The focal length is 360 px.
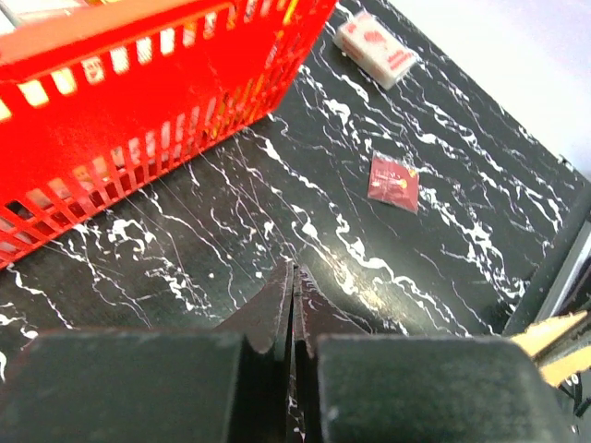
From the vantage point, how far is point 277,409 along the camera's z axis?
63 mm

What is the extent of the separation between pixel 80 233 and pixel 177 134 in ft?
0.451

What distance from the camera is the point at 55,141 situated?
21.7 cm

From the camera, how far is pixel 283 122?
18.10 inches

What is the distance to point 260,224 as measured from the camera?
40.1 centimetres

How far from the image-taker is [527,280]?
47.9 centimetres

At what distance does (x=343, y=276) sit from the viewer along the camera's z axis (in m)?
0.405

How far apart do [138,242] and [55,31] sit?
23.2 cm

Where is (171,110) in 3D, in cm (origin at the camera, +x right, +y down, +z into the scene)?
(-9.8, -8.9, 27.9)

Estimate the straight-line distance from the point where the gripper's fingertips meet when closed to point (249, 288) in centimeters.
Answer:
23.2

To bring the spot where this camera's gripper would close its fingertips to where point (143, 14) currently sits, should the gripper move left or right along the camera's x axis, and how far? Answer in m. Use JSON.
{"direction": "left", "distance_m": 0.073}

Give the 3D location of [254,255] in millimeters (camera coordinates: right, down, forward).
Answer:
(-45, 32, 386)

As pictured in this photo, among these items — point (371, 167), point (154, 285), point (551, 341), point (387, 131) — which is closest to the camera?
point (551, 341)

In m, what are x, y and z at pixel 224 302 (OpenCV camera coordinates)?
(-0.072, 0.077, 0.359)

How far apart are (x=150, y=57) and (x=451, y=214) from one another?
1.339 ft

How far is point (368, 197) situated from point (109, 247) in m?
0.298

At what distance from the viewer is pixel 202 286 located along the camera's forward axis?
0.359m

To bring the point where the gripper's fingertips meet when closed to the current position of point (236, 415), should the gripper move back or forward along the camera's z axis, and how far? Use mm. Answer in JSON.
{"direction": "back", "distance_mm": 108}

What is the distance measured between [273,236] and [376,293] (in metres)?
0.133

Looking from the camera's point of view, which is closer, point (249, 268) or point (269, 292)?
point (269, 292)

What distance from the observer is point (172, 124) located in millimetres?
298

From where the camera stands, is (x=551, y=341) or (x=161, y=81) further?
(x=161, y=81)

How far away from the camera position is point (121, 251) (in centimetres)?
34.9

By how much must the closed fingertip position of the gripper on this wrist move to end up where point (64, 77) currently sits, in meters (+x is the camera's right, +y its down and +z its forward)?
(-0.120, -0.096, 0.037)

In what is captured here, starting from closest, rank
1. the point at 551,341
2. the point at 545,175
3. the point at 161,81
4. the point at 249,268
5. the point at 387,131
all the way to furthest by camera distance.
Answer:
the point at 551,341, the point at 161,81, the point at 249,268, the point at 387,131, the point at 545,175

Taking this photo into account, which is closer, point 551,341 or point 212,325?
point 551,341

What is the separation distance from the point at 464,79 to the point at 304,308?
2.071 feet
